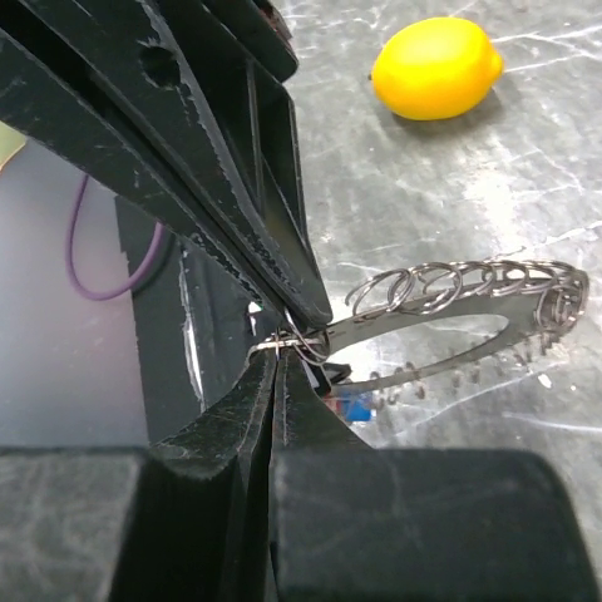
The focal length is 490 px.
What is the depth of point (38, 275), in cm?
49.9
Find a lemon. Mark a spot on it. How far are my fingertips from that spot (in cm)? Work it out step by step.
Where the fingertips would meet: pixel (277, 360), depth ≈ 14.9 cm
Lemon: pixel (440, 65), depth ≈ 32.8 cm
Forward = object depth - fingertip depth = 32.8 - 14.9 = 17.9 cm
Right of the fingertips ≈ 10.3 cm
Down from the fingertips ≈ -17.4 cm
Distance = √(forward² + right² + down²) = √(17.9² + 10.3² + (-17.4)²) = 27.0 cm
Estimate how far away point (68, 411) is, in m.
0.43
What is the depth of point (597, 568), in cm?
26.2
